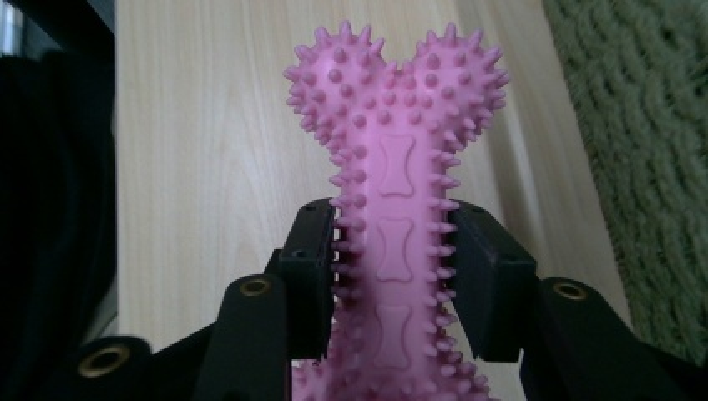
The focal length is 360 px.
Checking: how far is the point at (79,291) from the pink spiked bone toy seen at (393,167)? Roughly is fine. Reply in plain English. Approximately 0.27 metres.
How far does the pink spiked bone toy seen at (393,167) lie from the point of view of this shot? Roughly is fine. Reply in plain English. Looks like 0.08 metres.
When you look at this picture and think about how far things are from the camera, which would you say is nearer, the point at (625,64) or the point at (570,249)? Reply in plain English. The nearer one is the point at (625,64).
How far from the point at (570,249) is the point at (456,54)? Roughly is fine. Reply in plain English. About 0.13 metres, straight-line.
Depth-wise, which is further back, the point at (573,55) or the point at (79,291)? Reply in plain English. The point at (79,291) is farther.
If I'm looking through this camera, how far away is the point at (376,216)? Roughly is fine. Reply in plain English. Roughly 0.08 metres from the viewpoint.
